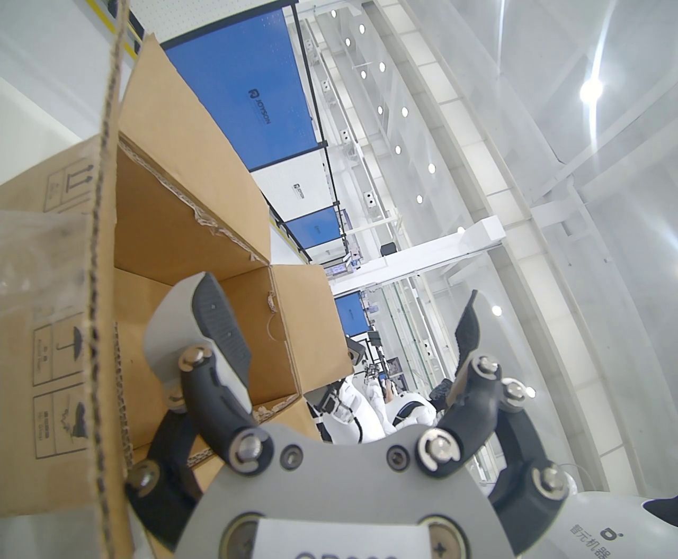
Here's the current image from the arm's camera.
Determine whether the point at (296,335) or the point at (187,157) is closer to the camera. The point at (187,157)
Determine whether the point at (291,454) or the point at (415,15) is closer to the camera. The point at (291,454)
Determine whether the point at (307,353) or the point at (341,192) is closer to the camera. The point at (307,353)
